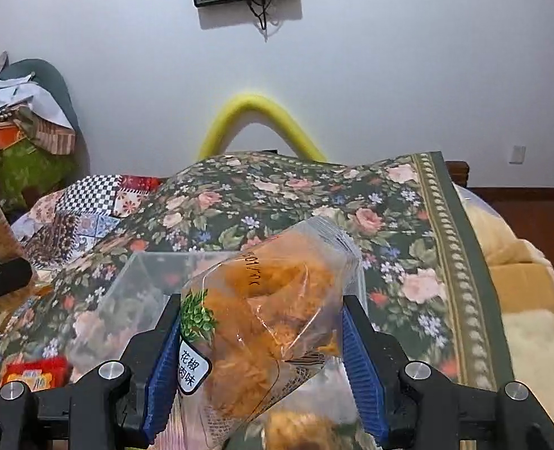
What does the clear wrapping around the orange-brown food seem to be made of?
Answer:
Clear plastic
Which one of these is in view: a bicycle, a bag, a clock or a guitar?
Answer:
Bag
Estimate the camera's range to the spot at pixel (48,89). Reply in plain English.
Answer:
126.6 centimetres from the camera.
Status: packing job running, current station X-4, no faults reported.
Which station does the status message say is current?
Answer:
Station X-4
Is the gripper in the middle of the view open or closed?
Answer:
The gripper is closed around a bag.
